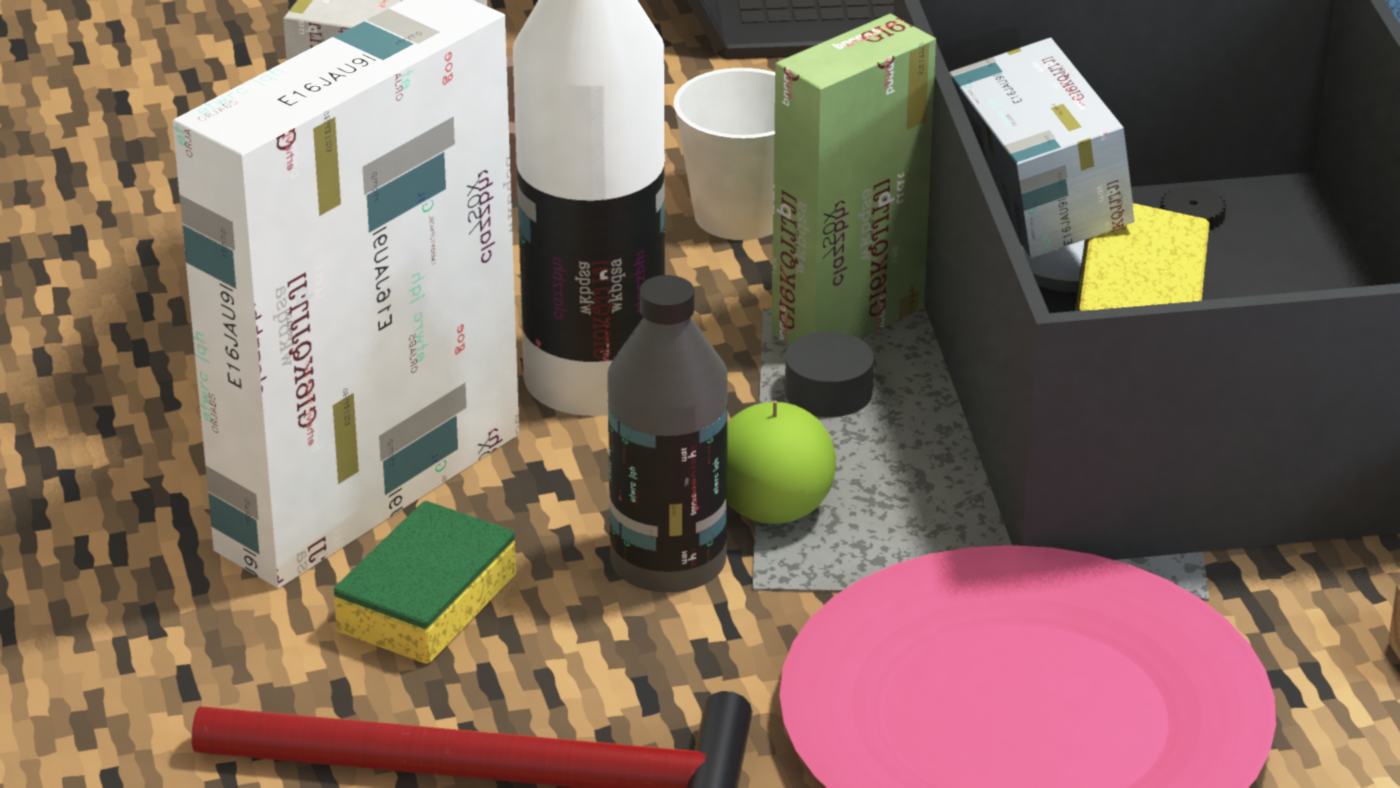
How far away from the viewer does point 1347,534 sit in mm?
2104

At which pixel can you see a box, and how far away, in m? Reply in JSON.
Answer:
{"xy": [1048, 146], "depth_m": 2.214}

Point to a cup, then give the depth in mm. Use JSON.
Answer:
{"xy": [729, 150], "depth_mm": 2319}

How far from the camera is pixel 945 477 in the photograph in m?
2.154

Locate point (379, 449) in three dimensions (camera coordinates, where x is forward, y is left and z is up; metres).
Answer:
(2.090, 0.185, -0.032)

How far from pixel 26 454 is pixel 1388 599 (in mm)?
810

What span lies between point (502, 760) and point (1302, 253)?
2.354ft

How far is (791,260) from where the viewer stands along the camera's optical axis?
223.0cm

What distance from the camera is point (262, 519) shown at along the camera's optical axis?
2.046m

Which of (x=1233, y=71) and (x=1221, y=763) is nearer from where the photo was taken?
(x=1221, y=763)

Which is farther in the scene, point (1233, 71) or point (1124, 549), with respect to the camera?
point (1233, 71)

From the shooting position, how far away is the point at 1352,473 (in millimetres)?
2078

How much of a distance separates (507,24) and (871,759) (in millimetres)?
850

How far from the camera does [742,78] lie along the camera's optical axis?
7.818ft

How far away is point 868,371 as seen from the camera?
7.221ft

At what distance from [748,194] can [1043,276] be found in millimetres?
203

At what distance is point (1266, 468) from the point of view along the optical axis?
2.067 metres

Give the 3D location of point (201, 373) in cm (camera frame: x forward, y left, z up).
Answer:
(202.1, 27.9, 1.1)

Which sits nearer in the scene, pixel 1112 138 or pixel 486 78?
pixel 486 78
